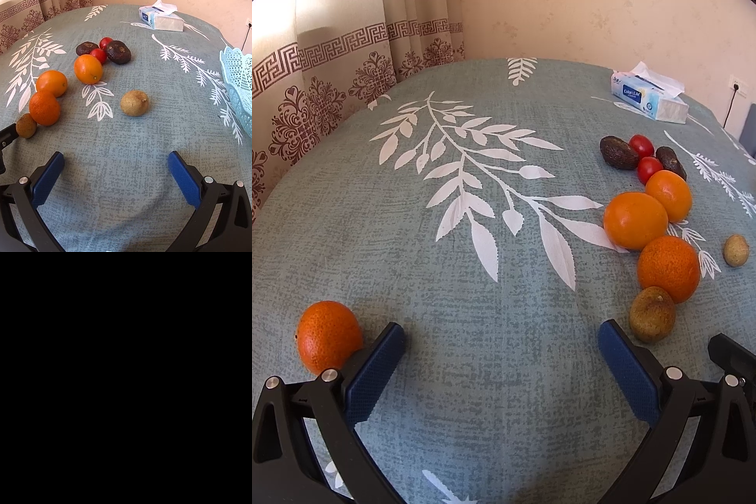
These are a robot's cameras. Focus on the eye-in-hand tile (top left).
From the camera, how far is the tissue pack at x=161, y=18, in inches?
9.2 in from the camera.

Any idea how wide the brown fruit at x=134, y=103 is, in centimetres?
roughly 2.8 cm

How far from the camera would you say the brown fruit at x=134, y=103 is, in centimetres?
11.9 cm from the camera.

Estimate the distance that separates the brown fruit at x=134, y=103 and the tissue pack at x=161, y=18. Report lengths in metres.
That's roughly 0.279 m.

